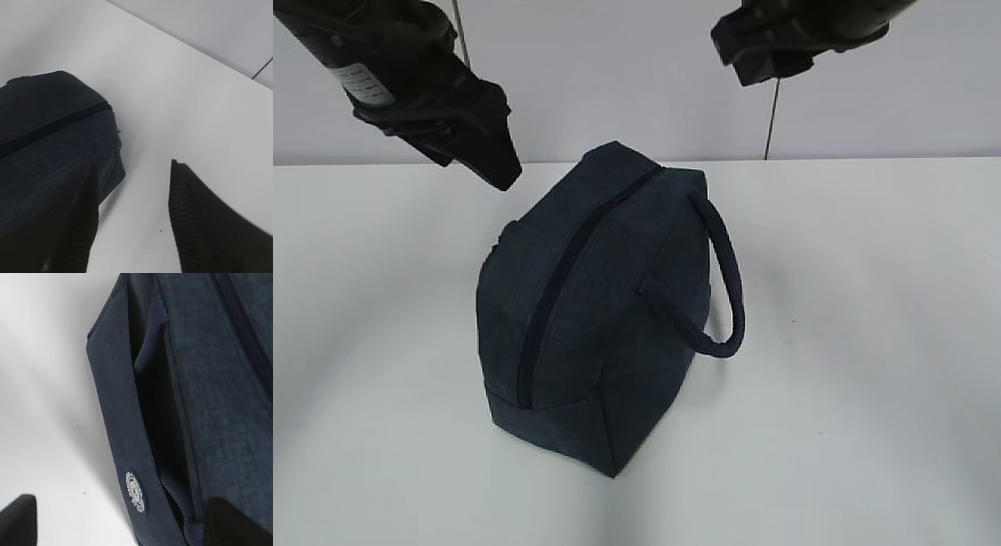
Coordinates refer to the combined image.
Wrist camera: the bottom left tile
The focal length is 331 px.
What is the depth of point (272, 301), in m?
0.15
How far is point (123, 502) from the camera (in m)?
0.32
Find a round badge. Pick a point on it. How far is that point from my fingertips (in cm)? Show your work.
Where the fingertips would meet: pixel (122, 522), depth ≈ 12.0 cm
Round badge: pixel (136, 492), depth ≈ 21.7 cm
Ahead = object depth - fingertip depth = 21.7 - 12.0 = 9.7 cm
Right of the fingertips ≈ 1.1 cm
Down from the fingertips ≈ 0.9 cm
Total distance = √(ahead² + right² + down²) = √(9.7² + 1.1² + 0.9²) = 9.8 cm
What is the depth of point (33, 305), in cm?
32.8
